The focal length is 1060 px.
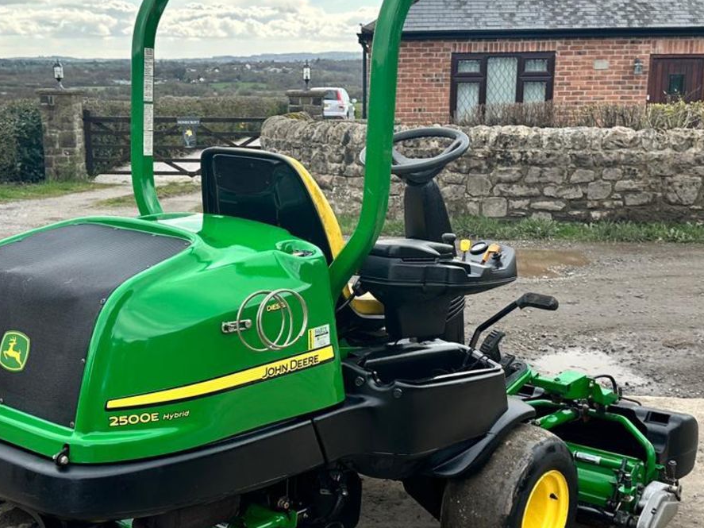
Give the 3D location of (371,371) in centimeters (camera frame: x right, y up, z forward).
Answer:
(6, -35, 348)

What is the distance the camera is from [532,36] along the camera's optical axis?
60.0ft

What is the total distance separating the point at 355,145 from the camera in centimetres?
1247

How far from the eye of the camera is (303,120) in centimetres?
1399

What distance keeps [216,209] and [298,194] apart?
336 mm

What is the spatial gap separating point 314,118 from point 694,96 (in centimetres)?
686

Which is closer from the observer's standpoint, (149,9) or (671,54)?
(149,9)

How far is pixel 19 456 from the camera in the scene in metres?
2.74

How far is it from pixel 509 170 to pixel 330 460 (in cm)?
908

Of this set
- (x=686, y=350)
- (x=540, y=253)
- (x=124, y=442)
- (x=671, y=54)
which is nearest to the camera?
(x=124, y=442)

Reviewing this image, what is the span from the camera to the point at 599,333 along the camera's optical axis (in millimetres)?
7709

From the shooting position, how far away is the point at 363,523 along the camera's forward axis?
4.41 meters

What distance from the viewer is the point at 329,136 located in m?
12.9

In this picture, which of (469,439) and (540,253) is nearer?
(469,439)

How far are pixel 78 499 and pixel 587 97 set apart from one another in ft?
55.3

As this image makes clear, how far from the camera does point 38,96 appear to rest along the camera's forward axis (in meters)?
18.4

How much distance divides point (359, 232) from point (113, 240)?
29.0 inches

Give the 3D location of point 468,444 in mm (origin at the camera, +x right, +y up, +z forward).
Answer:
(410, -636, 3738)

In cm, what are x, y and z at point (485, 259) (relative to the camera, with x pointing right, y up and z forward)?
(48, 1, 387)

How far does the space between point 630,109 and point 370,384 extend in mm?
9810

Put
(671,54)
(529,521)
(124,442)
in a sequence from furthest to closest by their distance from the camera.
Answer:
(671,54) → (529,521) → (124,442)

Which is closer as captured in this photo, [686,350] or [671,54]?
[686,350]

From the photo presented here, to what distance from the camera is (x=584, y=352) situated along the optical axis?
7.22 m
